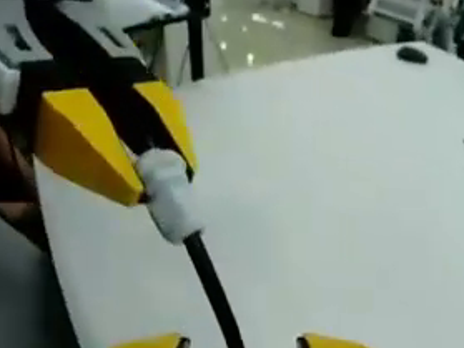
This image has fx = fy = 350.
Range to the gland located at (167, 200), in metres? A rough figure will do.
0.12 metres or so.
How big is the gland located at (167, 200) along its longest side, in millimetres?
Roughly 33 millimetres.
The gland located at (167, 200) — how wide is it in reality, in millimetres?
Something like 16 millimetres.
